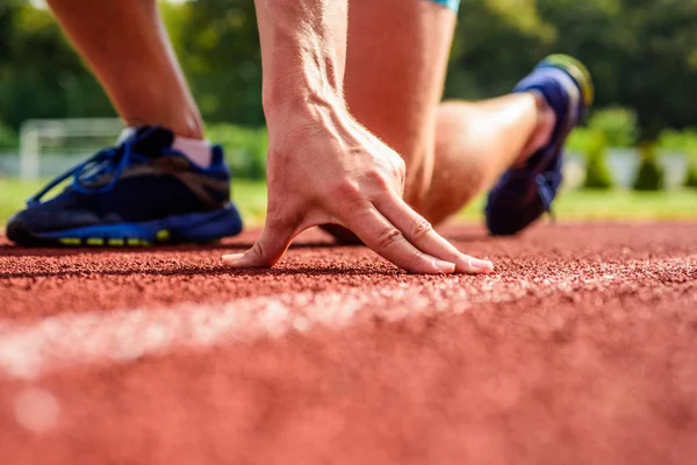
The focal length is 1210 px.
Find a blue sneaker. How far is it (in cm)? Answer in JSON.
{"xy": [133, 199], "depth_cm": 146.3}
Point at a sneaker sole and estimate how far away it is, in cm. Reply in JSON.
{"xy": [145, 231], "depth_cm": 146.0}
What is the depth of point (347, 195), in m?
1.10
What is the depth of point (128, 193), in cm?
146.1
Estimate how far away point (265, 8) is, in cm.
113.2
